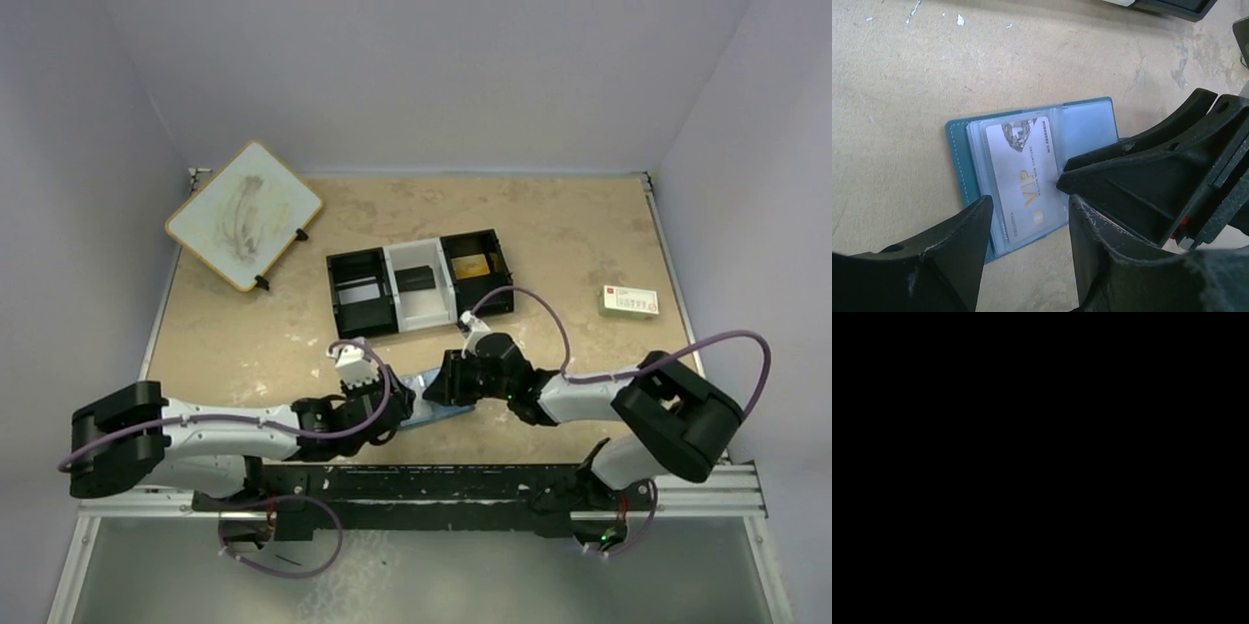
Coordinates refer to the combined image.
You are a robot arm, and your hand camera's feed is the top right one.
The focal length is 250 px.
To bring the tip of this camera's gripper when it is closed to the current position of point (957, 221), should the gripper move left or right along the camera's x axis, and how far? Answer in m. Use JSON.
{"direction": "left", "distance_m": 0.026}

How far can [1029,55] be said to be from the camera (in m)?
0.20

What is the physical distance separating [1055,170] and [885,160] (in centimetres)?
11.7

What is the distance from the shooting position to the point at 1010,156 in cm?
18.1

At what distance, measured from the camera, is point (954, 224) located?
9.5 cm

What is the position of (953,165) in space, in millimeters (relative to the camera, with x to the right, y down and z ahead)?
(-61, 4, 172)

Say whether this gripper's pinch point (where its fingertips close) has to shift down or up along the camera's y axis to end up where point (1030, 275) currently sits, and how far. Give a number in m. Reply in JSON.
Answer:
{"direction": "down", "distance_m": 0.071}

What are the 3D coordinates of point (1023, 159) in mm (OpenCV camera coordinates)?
(-15, 0, 187)

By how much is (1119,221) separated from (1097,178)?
33mm

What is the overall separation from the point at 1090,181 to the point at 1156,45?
210 millimetres

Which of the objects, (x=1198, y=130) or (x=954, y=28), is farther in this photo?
(x=954, y=28)

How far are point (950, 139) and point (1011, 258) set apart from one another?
0.10 m

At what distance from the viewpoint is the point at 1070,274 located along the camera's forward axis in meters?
0.23

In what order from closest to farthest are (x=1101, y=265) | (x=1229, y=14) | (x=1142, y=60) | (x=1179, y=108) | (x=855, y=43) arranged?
(x=1101, y=265) → (x=855, y=43) → (x=1179, y=108) → (x=1142, y=60) → (x=1229, y=14)

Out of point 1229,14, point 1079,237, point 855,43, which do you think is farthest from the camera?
point 1229,14

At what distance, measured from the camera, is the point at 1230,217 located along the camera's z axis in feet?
0.48

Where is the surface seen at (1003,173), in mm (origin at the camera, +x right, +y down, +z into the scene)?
(-29, 11, 179)

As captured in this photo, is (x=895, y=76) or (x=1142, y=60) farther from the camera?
(x=1142, y=60)

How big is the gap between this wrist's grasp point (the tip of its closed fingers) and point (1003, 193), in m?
0.04

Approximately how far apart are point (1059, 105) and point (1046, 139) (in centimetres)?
3.4

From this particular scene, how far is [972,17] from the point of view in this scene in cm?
17.7

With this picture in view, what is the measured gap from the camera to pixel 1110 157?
199mm

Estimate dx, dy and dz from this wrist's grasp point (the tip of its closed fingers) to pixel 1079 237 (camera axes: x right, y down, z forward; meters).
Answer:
(0.023, 0.006, -0.048)

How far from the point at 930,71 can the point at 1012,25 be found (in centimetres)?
7.4

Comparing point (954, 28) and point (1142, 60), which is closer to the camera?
point (954, 28)

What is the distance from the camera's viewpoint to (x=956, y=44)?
0.563 ft

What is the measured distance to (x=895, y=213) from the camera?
154mm
